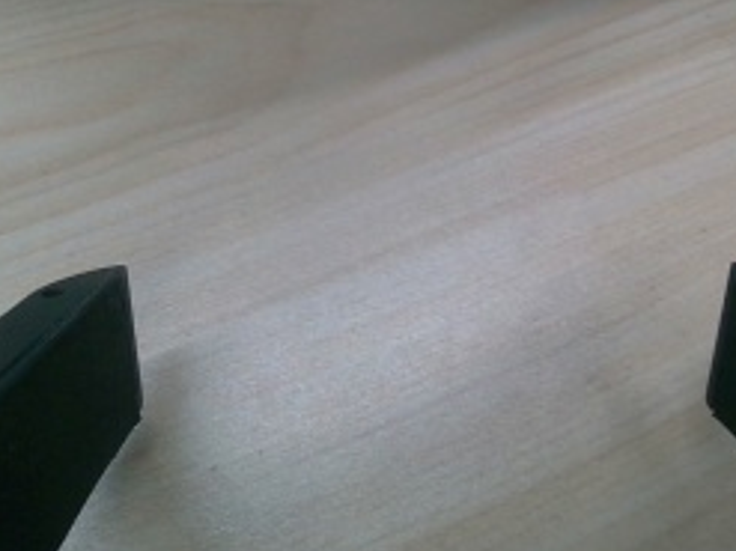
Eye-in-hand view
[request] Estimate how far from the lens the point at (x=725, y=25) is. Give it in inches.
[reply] 6.0 in
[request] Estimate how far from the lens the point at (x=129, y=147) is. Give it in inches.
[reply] 4.8 in
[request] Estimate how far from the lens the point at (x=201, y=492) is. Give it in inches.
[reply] 4.0 in
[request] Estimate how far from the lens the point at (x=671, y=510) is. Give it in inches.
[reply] 4.2 in
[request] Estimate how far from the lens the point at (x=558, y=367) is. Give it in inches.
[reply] 4.5 in
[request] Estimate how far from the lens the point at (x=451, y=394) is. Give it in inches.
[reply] 4.3 in
